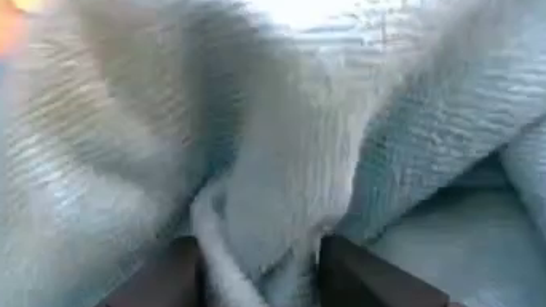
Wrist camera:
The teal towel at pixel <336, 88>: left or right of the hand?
right

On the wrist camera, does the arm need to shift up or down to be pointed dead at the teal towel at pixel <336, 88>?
up

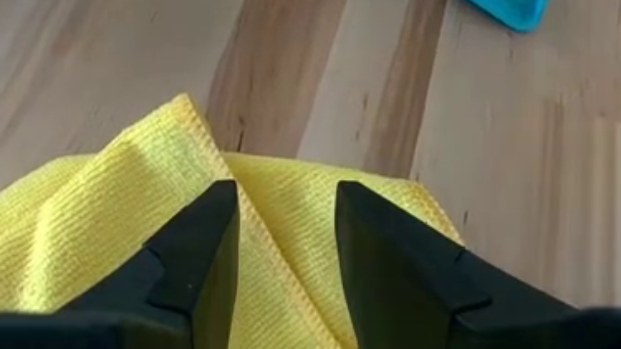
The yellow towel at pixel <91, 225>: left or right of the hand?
left

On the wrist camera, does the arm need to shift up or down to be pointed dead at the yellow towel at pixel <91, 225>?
down

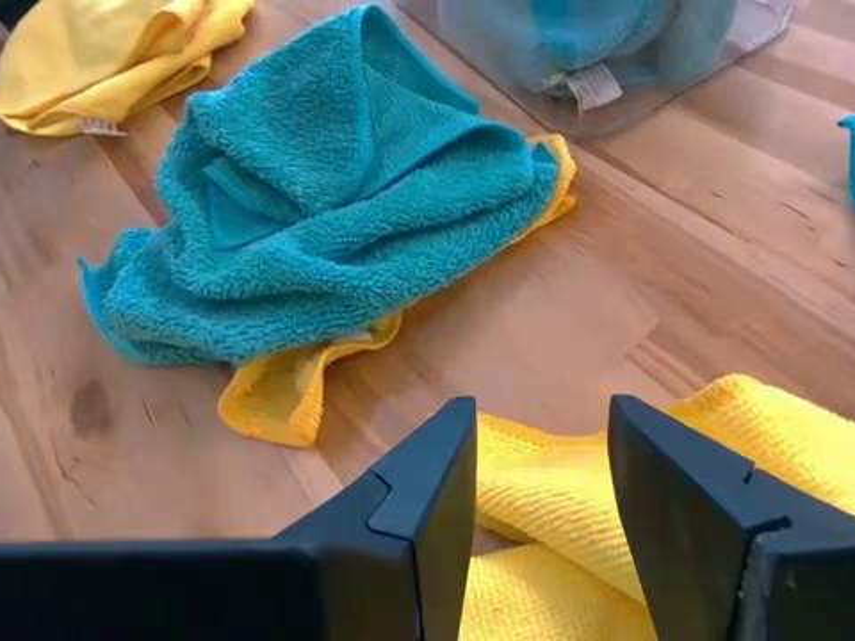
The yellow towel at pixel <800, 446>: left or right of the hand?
right

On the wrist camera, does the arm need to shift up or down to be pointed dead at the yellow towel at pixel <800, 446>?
down

